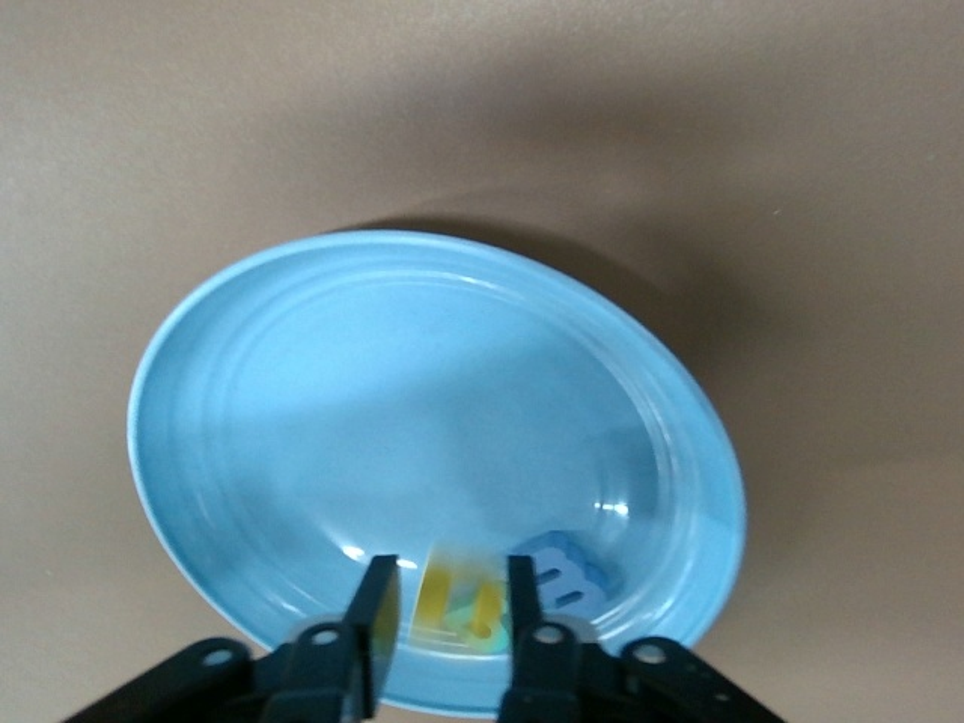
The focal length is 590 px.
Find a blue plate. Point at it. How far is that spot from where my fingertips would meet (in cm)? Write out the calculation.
Where the fingertips would meet: at (450, 588), depth: about 16.4 cm
Blue plate: at (359, 395), depth: about 18.5 cm
Forward = object depth - fingertip depth = 18.5 - 16.4 = 2.1 cm
Right of the fingertips: about -3.0 cm
Down from the fingertips: about -5.4 cm
Total distance = sqrt(forward^2 + right^2 + down^2) = sqrt(2.1^2 + (-3.0)^2 + (-5.4)^2) = 6.5 cm
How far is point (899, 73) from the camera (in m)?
0.129
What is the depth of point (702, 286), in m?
0.159
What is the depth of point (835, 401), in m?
0.169
